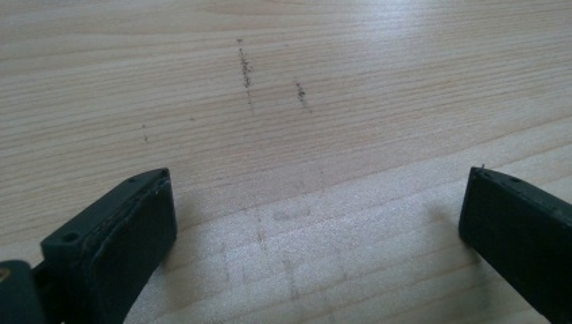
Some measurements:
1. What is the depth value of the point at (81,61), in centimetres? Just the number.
13.5
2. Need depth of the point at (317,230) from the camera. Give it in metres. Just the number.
0.098
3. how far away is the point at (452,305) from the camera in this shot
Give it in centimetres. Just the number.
8.7
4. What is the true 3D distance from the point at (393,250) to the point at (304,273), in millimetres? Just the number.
30
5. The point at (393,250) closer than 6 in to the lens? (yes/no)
Yes.
